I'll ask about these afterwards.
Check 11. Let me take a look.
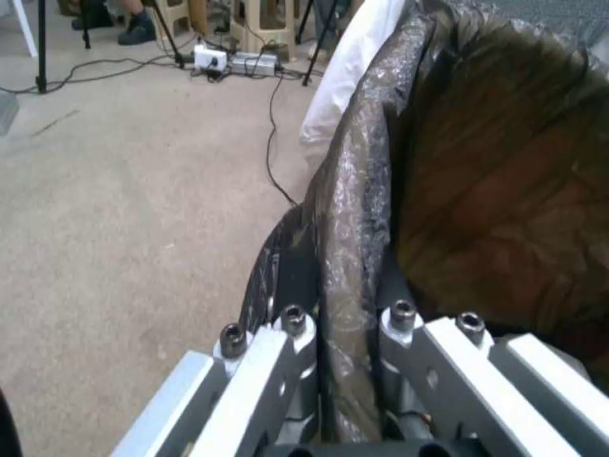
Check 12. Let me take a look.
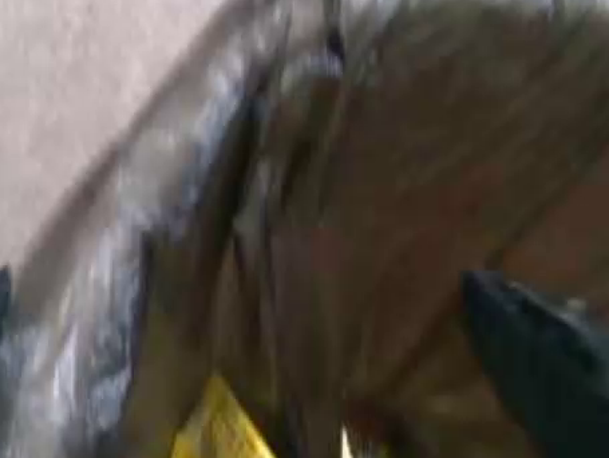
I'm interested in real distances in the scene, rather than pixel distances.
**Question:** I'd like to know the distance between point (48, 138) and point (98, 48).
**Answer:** That's roughly 0.063m.

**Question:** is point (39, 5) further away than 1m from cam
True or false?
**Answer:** False.

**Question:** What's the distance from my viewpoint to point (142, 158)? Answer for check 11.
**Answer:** About 1.048m from the camera.

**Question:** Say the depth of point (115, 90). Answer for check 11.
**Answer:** The camera is 1.397m from point (115, 90).

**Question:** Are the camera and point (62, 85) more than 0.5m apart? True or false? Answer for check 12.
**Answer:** False.

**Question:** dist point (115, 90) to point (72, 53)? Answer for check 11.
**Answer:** About 0.534m, straight-line.

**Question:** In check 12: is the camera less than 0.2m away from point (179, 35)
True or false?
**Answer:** False.

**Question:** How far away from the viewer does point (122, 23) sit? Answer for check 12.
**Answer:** Roughly 0.450m.

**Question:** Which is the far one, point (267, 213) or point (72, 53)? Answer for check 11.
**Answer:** Point (72, 53) lies farther out.

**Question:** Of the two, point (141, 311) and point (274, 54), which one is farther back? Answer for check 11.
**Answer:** Farther: point (274, 54)

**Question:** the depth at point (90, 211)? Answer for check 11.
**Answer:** Roughly 0.846m.

